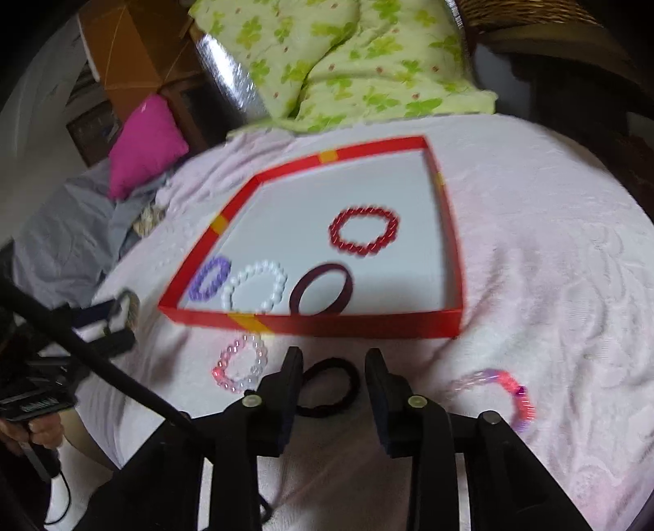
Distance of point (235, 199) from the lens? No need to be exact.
33 centimeters
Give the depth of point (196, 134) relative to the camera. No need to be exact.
77 centimeters
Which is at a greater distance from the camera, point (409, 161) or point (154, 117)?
point (154, 117)
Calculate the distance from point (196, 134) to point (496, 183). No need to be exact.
105 centimeters
